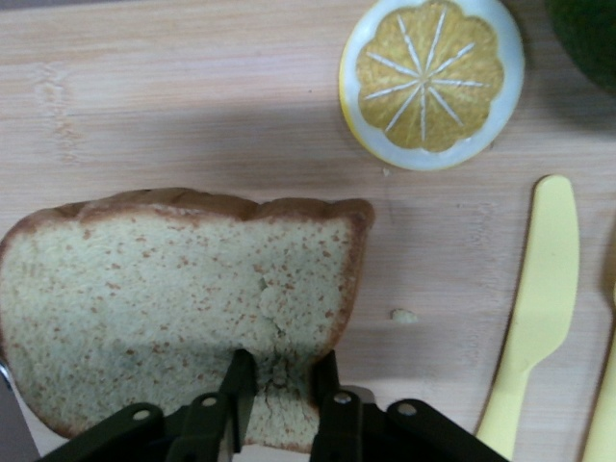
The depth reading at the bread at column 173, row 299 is 0.138 meters.
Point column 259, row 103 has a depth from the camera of 0.131 meters.
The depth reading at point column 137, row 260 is 0.134 meters.
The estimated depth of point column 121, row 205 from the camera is 0.132 meters.
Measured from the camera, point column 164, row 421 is 0.112 meters away.
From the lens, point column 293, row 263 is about 0.129 meters away.
